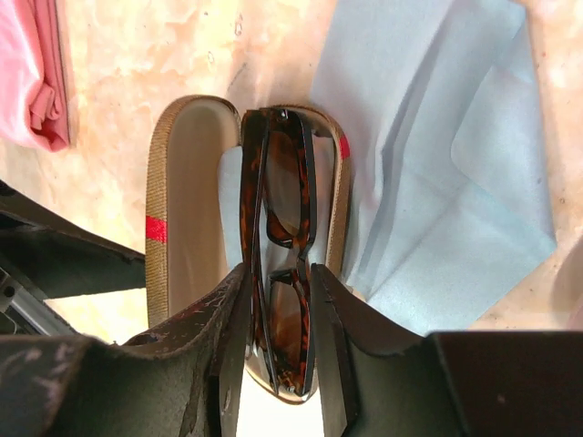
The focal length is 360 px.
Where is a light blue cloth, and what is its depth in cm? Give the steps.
Location: (425, 82)
Endpoints: (354, 170), (543, 148)
Apparent size = sqrt((543 - 354)**2 + (170 - 148)**2) = 190 px
Real size ~ 7.5 cm
Depth = focal length * real size / apparent size = 360 * 7.5 / 190 = 14.2 cm
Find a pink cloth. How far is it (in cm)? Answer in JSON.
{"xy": [33, 104], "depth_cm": 26.7}
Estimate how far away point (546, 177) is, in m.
0.13
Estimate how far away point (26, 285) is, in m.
0.18
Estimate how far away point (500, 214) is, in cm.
14.2
